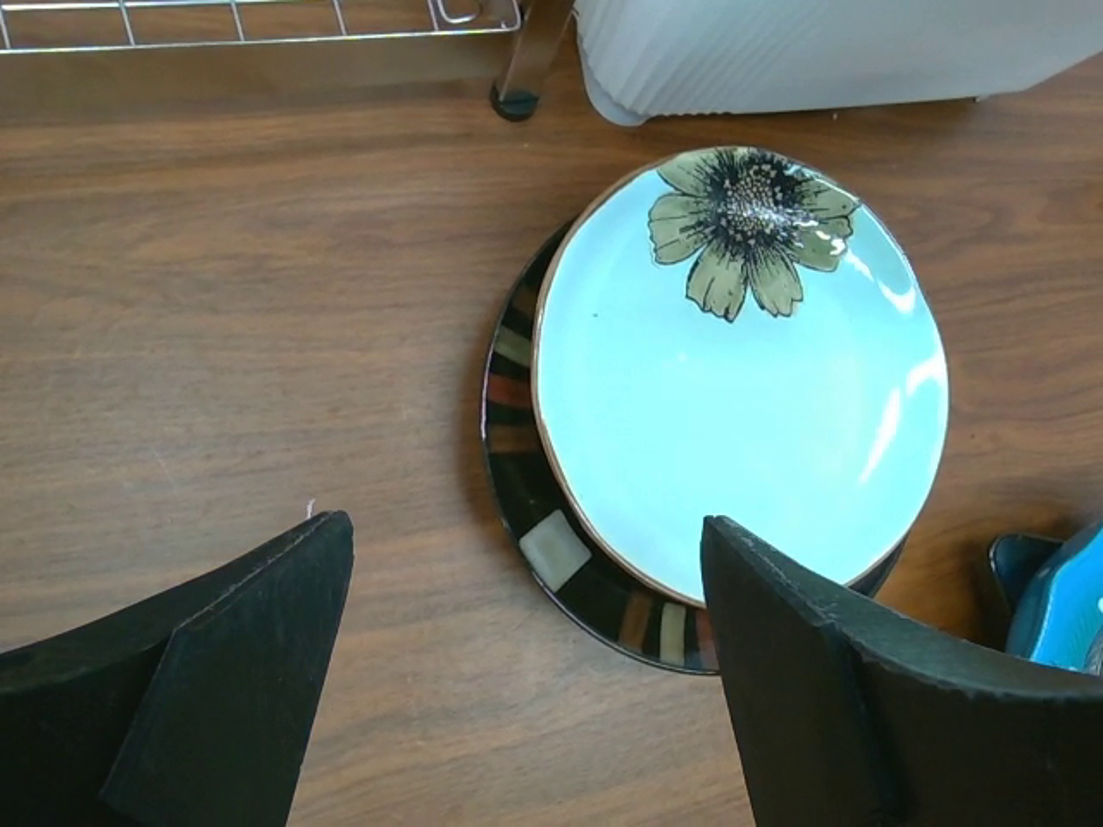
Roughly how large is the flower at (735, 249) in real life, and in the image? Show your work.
True span ≈ 7.4 cm
Edges: (712, 312), (773, 153)
Span in pixels = √((773 − 712)² + (312 − 153)²) = 170 px
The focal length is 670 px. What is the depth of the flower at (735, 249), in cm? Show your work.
Depth = focal length × true span ÷ span in pixels = 670 × 7.4 ÷ 170 = 29.2 cm
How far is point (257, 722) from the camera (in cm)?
10.0
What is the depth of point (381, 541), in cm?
29.0
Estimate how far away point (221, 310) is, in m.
0.281
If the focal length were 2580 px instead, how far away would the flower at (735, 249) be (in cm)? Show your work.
Depth = focal length × true span ÷ span in pixels = 2580 × 7.4 ÷ 170 = 112.3 cm
